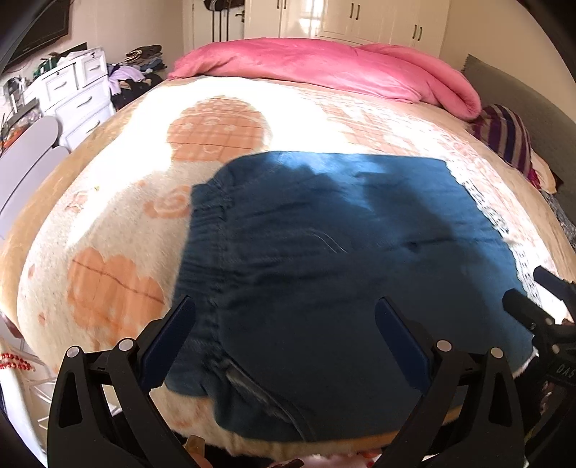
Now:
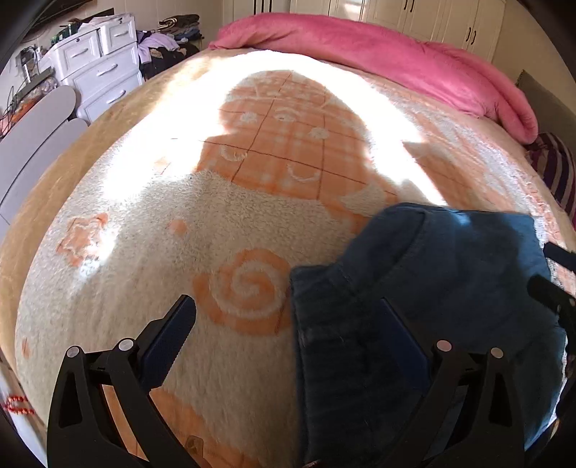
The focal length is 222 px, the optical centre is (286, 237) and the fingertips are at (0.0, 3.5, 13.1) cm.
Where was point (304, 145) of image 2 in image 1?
[217, 135]
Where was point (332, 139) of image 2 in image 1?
[237, 130]
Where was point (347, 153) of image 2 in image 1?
[246, 135]
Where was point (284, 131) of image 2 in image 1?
[206, 131]
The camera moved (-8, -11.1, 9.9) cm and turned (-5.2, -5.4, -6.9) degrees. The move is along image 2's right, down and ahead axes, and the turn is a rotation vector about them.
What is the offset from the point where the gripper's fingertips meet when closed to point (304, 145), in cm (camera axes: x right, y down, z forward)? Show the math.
Match in image 1: (217, 135)
Lens distortion: too large to triangulate
Depth ~ 22.1 cm
Right of the camera ~ 2.0 cm
Down from the camera ~ -9.8 cm
From the fingertips = (right, down, depth) - fingertips = (2.0, -9.8, 22.1) - (0.0, 3.5, 13.1) = (2.0, -13.3, 9.0) cm
Between the fingers? no
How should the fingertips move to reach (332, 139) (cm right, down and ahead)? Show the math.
Match in image 1: (237, 130)
Lens distortion: too large to triangulate
Depth ~ 23.4 cm
Right of the camera ~ 5.3 cm
Down from the camera ~ -11.3 cm
From the fingertips = (right, down, depth) - fingertips = (5.3, -11.3, 23.4) - (0.0, 3.5, 13.1) = (5.3, -14.8, 10.3) cm
Between the fingers? no
